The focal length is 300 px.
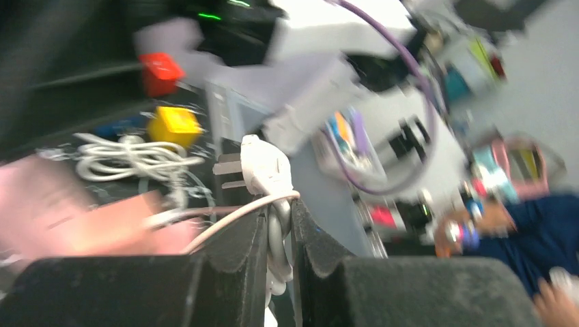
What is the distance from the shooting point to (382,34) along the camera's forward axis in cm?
34.7

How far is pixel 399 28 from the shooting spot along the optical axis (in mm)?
350

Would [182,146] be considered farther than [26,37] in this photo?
Yes

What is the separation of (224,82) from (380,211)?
26.64 inches

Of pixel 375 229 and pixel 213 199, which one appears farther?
pixel 375 229

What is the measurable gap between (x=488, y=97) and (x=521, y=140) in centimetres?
41.5

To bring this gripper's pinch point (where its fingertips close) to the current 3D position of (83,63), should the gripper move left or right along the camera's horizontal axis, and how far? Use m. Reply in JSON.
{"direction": "left", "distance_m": 0.084}

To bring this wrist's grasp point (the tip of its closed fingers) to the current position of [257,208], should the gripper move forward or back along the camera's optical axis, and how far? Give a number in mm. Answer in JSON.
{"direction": "back", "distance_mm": 29}

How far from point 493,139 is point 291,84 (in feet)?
6.27

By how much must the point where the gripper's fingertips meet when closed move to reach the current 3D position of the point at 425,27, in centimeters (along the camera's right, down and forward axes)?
(17.6, -18.8, 20.8)

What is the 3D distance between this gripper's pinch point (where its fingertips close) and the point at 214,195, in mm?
451

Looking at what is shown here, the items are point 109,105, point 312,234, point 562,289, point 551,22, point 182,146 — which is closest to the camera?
point 312,234

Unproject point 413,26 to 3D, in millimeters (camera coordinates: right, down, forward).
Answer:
(159, -171, 359)

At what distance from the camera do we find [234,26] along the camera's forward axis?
0.820 feet

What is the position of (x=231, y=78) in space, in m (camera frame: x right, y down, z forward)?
(-0.141, -0.235, 0.784)

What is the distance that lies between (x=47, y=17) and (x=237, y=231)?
0.11 metres

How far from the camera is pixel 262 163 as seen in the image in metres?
0.14

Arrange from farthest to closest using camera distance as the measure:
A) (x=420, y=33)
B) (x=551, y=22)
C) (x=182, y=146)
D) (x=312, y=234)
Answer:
(x=551, y=22) → (x=182, y=146) → (x=420, y=33) → (x=312, y=234)

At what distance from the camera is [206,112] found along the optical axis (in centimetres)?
70.3

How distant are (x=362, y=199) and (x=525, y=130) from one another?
174.0 cm

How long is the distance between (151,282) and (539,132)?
100.30 inches

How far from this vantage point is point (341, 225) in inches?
32.90

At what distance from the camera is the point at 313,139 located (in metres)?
0.96

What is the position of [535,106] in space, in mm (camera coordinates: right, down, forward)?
(1686, -400, 1953)

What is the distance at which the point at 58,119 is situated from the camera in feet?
0.40

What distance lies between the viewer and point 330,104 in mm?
487

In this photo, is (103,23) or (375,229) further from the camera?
(375,229)
